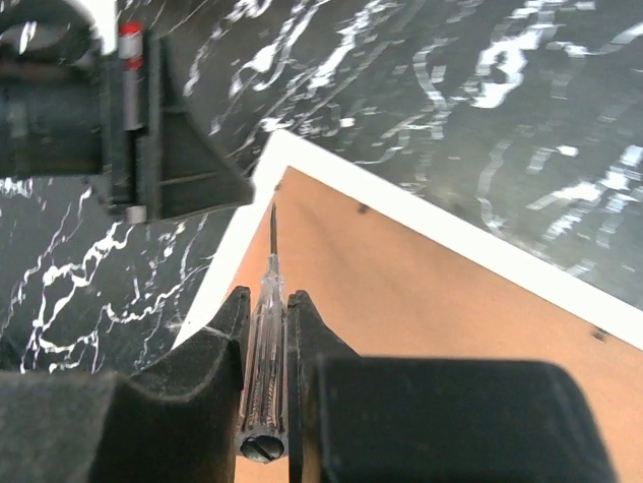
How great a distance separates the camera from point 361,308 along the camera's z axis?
286 mm

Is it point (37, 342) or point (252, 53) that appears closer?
point (252, 53)

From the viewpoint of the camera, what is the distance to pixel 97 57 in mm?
193

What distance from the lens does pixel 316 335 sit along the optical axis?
0.099 metres

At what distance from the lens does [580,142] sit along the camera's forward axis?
0.268m

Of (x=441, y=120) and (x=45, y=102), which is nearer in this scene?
(x=45, y=102)

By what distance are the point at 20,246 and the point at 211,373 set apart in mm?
416

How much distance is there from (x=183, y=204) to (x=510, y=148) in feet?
0.665

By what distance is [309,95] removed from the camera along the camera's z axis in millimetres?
312

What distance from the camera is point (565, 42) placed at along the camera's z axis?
0.879 ft

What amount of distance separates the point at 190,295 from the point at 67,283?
0.129 m

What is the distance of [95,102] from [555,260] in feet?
0.887

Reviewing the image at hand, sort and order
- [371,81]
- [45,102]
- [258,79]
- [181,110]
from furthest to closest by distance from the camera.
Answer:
1. [258,79]
2. [371,81]
3. [181,110]
4. [45,102]

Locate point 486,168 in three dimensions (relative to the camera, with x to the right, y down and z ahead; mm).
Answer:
(103, -46, 283)

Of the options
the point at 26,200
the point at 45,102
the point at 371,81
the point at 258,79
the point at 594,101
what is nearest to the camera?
the point at 45,102

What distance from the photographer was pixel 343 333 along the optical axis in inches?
11.41

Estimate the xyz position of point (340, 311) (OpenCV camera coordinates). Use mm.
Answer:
(12, 46, 290)

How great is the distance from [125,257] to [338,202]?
195mm

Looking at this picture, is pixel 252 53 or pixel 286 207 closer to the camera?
pixel 286 207

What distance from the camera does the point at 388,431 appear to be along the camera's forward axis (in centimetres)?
3.1

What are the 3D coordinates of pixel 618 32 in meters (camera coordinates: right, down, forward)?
(0.169, -0.119, 0.261)

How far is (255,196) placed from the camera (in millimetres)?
301
